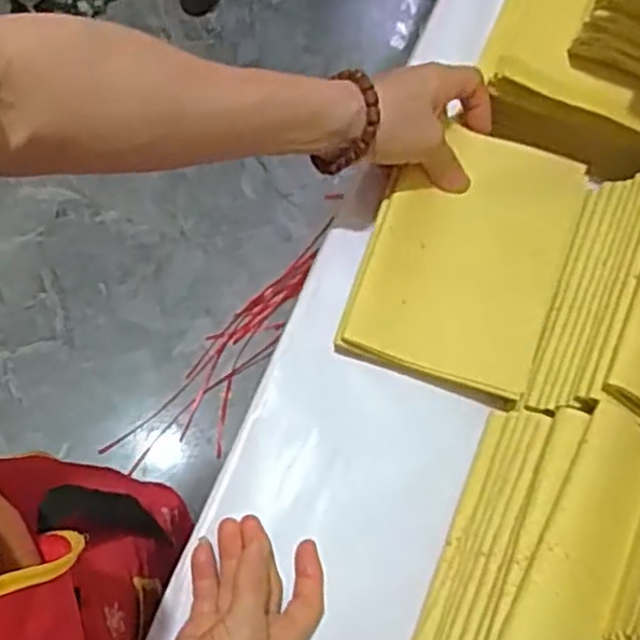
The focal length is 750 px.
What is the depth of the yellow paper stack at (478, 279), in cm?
47.5
